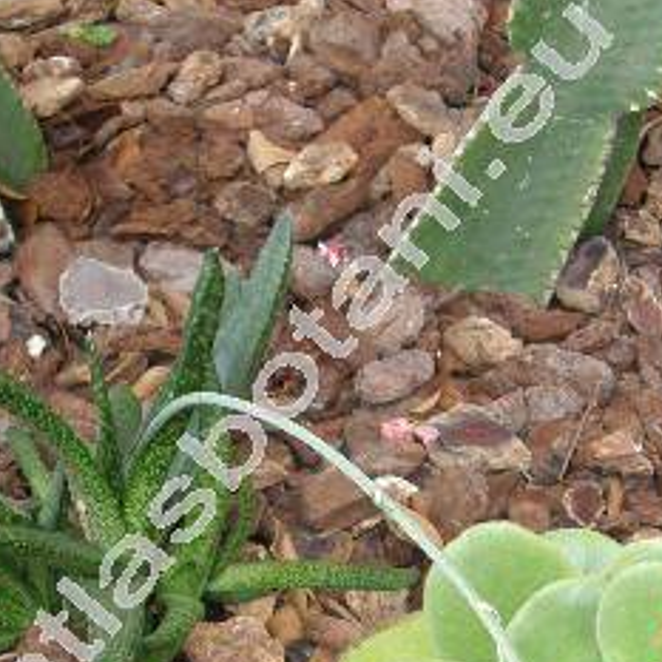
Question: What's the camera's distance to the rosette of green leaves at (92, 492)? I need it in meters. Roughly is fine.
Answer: 1.3 meters

